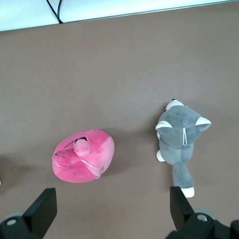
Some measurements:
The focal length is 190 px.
The gap from the gripper tips to the deep pink plush near (x=84, y=155) is around 32.1 cm.
